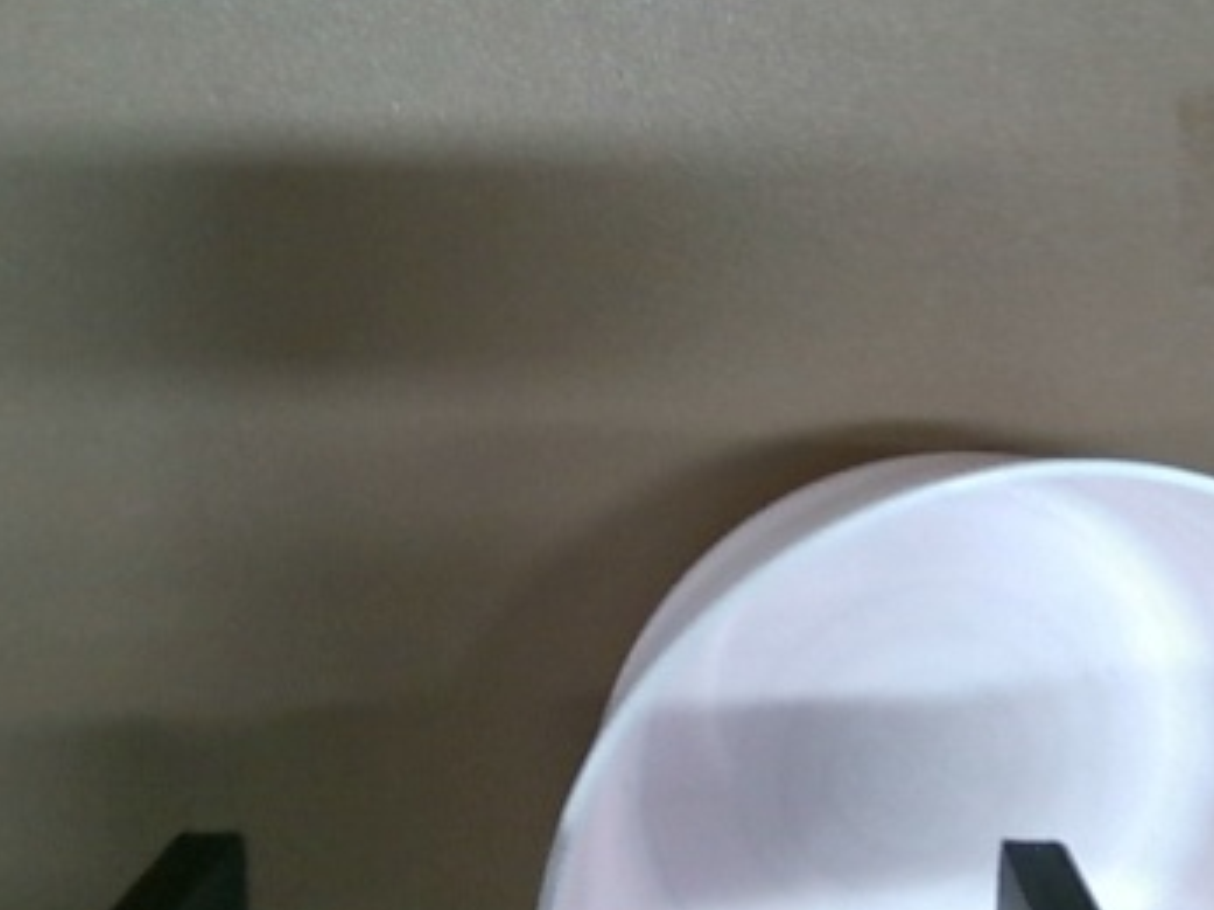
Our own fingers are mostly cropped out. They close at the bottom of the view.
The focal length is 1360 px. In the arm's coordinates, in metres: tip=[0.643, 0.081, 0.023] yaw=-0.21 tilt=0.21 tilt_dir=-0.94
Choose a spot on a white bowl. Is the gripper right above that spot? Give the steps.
White bowl: at (946, 659)
Going straight down, the gripper lands at: (608, 773)
Gap right in the picture ~ 0.050 m
Gap up in the picture ~ 0.010 m
Picture right, in the arm's axes = (cos(yaw), sin(yaw)) = (cos(-0.21), sin(-0.21)) = (0.978, -0.208)
Picture up, in the arm's axes = (-sin(yaw), cos(yaw)) = (0.208, 0.978)
Move = gap right * picture right + gap up * picture up = 0.050 * (0.978, -0.208) + 0.010 * (0.208, 0.978) = (0.051, -0.001) m
Target = tip + move = (0.643, 0.081) + (0.051, -0.001) = (0.694, 0.080) m
Distance to move = sqrt(0.051**2 + (-0.001)**2) = 0.051 m
Lined up (within 0.02 m)? 0.051 >= 0.02, so no
